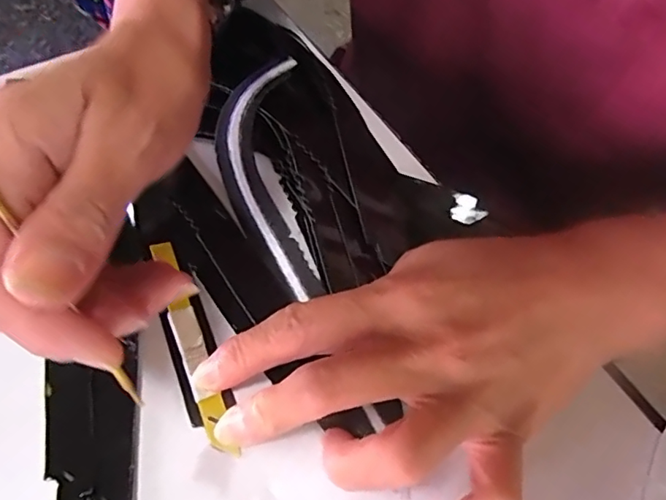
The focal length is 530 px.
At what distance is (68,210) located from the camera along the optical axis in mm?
145

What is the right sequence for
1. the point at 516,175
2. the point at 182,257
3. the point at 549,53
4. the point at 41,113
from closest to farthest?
1. the point at 41,113
2. the point at 182,257
3. the point at 549,53
4. the point at 516,175

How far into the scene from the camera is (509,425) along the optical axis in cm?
17.9

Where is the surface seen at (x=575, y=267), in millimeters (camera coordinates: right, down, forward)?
(87, 6, 192)

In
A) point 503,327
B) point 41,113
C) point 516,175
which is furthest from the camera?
point 516,175

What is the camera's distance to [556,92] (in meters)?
0.269

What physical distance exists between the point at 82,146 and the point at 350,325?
10.0 centimetres

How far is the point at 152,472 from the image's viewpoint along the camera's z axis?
190 millimetres

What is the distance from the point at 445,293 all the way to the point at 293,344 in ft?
0.181

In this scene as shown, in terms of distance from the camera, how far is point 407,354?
0.171 meters

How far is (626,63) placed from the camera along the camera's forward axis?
9.35 inches

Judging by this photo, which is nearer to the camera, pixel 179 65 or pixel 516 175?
pixel 179 65

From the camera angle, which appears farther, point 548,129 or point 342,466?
point 548,129

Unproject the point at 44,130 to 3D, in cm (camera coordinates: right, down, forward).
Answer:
(-8.0, -3.3, 14.8)

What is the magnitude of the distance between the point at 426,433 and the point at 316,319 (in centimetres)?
5.2

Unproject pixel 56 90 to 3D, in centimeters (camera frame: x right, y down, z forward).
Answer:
(-7.8, -4.5, 15.1)

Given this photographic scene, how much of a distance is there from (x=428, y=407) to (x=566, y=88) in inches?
7.16

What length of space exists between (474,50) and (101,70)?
0.653ft

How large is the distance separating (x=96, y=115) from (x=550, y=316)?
15.8cm

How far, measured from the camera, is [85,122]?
15.2 cm

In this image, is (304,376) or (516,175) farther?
(516,175)

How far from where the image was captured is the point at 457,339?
0.174 meters

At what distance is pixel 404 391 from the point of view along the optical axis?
0.170 m
